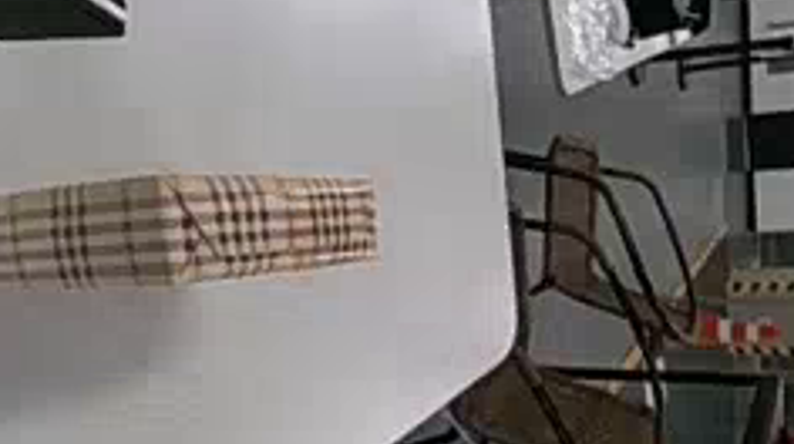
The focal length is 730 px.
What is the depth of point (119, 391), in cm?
31.0
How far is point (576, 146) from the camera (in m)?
2.006
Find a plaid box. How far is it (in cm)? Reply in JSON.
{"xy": [173, 233], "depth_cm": 19.6}
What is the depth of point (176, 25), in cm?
34.3
